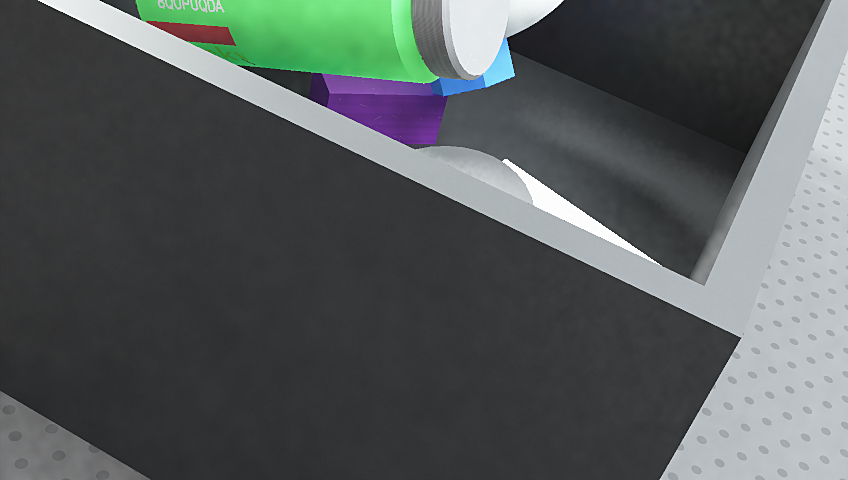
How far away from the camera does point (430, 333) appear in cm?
27.6

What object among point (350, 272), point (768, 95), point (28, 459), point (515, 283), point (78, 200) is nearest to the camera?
point (515, 283)

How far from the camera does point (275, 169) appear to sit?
10.66 inches

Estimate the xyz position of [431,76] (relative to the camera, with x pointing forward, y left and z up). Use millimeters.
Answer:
(395, -3, 61)

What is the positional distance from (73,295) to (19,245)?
2.3 centimetres

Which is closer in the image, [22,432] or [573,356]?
[573,356]

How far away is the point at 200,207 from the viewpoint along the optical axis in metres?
0.290

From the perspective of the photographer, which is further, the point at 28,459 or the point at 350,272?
the point at 28,459

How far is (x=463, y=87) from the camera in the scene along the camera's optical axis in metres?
0.523

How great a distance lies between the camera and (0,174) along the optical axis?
1.058 ft

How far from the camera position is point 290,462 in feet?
1.088

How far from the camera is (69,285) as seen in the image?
336mm

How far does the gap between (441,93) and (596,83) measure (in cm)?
15.9

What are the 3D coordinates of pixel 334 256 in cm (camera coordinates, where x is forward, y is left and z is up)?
(27.7, 2.4, -0.4)

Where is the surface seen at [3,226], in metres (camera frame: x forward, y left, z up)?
(0.336, 0.134, 0.004)

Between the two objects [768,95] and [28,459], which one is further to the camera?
[768,95]

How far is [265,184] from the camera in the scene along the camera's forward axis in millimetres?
275

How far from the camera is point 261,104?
26.3 cm

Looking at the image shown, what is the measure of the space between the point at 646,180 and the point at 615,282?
0.356 metres

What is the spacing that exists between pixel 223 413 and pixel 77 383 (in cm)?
6.3

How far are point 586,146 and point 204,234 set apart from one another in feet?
1.131

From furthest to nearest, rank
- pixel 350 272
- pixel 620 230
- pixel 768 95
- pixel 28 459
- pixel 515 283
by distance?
1. pixel 768 95
2. pixel 620 230
3. pixel 28 459
4. pixel 350 272
5. pixel 515 283

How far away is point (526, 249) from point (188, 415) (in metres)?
0.149
